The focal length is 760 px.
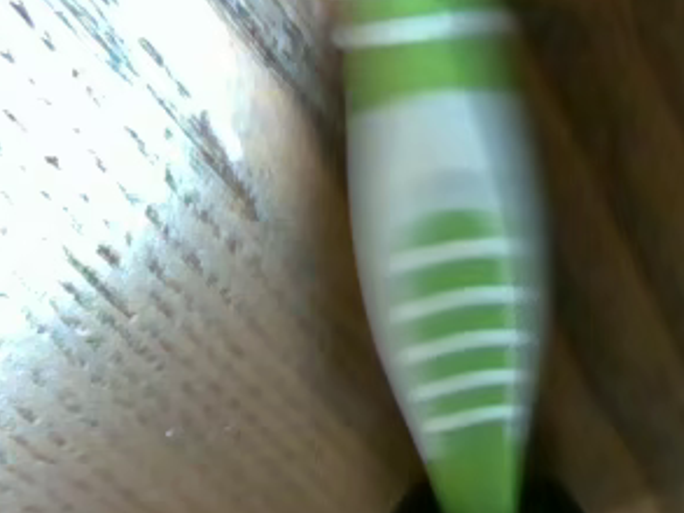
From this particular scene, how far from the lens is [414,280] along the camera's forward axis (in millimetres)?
73

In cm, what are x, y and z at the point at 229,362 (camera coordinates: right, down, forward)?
(-1.2, 1.2, 8.7)

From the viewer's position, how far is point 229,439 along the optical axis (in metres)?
0.093

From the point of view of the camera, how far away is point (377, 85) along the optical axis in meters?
0.066

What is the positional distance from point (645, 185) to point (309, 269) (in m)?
0.035

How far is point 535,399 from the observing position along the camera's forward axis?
8.3cm

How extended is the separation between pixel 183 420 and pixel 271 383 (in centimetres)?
1.2

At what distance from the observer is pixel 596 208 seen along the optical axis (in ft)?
0.237

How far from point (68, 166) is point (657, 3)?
0.055 m

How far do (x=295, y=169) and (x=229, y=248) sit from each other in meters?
0.011

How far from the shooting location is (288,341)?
0.277 ft

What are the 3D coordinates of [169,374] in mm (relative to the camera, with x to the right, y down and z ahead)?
(-19, 13, 88)

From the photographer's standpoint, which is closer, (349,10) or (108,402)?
(349,10)

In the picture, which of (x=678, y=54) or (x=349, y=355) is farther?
(x=349, y=355)

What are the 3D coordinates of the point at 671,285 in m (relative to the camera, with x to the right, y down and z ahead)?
(0.035, 0.003, 0.076)

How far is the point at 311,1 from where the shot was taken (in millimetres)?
65

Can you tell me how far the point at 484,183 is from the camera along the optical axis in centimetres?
6.8

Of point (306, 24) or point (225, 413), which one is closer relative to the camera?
point (306, 24)

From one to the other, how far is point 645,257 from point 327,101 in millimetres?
36

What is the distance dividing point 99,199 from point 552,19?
0.150 ft

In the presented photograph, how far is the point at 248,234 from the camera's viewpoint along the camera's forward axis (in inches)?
3.06
